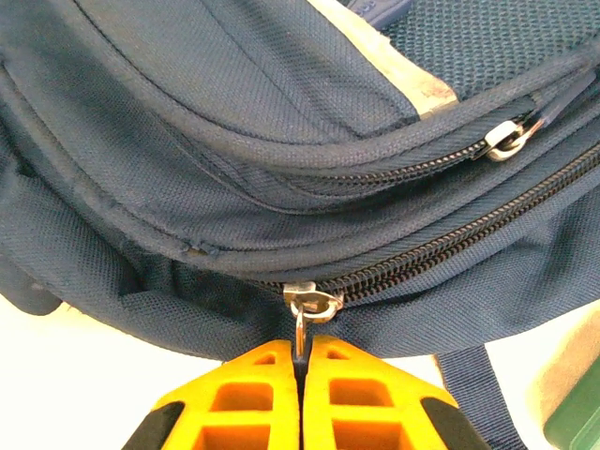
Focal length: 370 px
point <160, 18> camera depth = 8 cm
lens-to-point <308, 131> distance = 8 cm
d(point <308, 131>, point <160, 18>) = 4 cm
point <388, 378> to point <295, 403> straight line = 2 cm
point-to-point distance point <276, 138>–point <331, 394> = 5 cm
